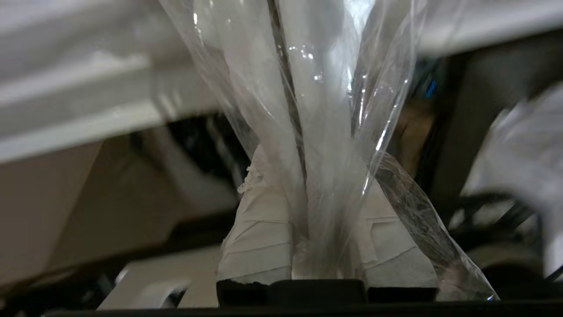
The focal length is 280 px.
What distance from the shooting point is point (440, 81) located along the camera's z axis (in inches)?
33.72

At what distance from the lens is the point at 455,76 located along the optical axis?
2.661 ft

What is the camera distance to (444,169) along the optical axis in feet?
2.836
